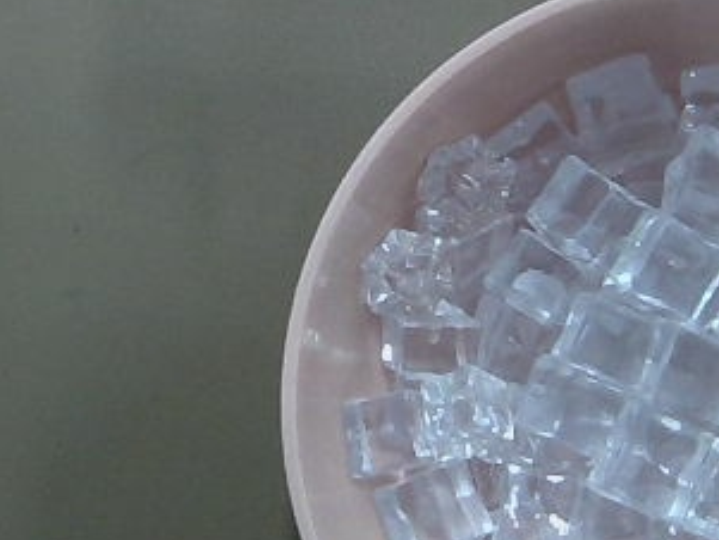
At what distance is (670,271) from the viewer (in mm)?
291

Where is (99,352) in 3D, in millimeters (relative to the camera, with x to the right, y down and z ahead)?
(-86, 27, 363)

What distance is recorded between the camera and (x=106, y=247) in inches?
14.21

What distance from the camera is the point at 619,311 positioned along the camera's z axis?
29.4cm

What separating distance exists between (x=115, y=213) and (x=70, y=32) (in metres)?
0.062

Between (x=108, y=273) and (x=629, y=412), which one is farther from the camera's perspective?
(x=108, y=273)

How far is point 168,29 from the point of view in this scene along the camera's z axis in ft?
1.167

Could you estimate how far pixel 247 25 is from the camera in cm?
35.4

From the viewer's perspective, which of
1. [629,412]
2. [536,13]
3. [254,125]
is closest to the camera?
[536,13]

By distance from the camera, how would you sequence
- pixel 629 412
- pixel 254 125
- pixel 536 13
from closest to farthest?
pixel 536 13, pixel 629 412, pixel 254 125

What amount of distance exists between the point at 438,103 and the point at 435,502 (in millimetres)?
111

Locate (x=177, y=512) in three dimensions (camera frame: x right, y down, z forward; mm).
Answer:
(-59, 79, 364)

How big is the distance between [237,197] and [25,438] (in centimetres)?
10.7

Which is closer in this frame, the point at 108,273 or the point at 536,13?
the point at 536,13

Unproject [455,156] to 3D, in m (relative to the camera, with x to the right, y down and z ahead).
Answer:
(0.026, -0.031, 0.303)

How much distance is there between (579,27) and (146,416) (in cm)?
18.9

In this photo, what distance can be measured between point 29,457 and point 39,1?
152 mm

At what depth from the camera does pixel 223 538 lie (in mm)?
363

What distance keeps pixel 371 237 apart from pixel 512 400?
0.188 ft

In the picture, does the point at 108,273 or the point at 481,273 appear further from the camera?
the point at 108,273

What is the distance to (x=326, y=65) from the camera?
353mm

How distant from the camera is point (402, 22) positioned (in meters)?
0.351

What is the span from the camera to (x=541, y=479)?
303 millimetres
